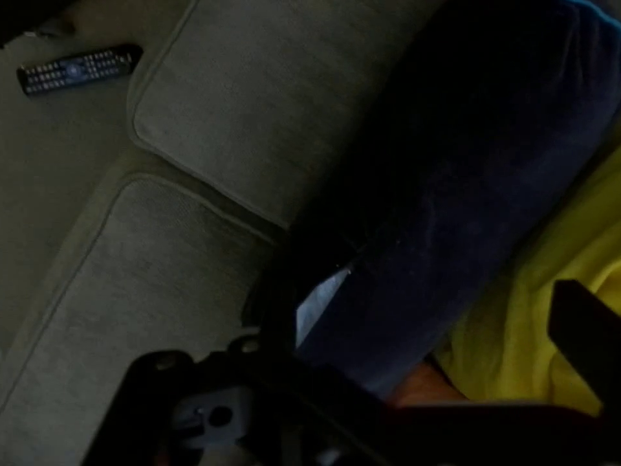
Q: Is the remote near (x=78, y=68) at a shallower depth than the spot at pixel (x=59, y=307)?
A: No.
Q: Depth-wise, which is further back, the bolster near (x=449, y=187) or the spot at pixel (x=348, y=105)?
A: That's the spot at pixel (x=348, y=105).
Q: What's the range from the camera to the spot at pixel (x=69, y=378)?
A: Roughly 57.4 centimetres from the viewpoint.
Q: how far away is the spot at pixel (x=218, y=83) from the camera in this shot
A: It's roughly 47.2 centimetres from the lens.
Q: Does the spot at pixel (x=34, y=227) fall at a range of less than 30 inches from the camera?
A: No.
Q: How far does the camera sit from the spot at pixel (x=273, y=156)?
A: I'd estimate 49.2 centimetres.
